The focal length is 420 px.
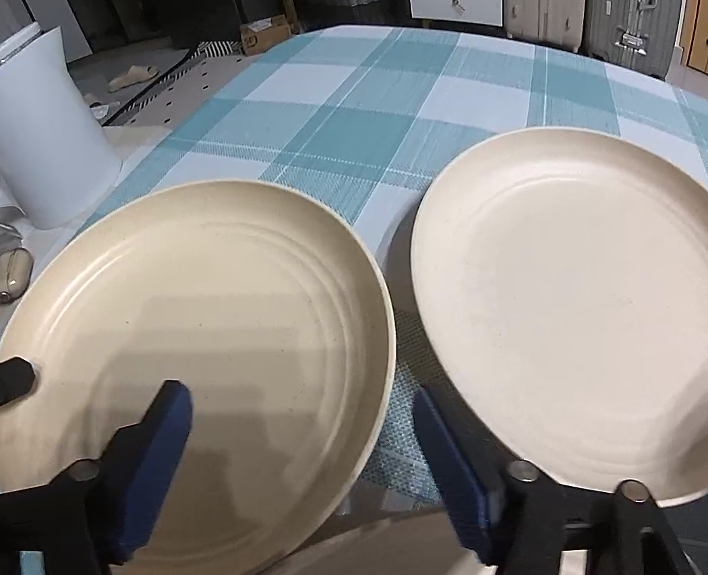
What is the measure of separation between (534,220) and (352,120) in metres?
0.16

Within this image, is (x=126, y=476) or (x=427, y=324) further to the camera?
(x=427, y=324)

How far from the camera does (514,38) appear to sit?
1.36 m

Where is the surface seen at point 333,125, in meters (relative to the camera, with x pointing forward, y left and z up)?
(0.289, 0.013, 0.120)

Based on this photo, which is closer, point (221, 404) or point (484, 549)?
point (484, 549)

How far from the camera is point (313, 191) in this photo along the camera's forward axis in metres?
0.25

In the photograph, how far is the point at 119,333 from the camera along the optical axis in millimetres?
193

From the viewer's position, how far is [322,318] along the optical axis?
0.602 feet

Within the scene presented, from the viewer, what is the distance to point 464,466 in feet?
0.25

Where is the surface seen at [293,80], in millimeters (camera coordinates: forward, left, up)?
(347, 52, 193)

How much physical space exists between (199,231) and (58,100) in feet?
1.11

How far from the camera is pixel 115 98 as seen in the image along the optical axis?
1617mm

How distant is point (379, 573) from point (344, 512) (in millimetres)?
37

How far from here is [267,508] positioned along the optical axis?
136mm

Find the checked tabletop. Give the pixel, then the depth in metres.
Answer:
[417,102], 0.297 metres

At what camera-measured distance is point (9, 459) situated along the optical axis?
141mm

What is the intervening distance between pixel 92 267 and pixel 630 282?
11.89 inches
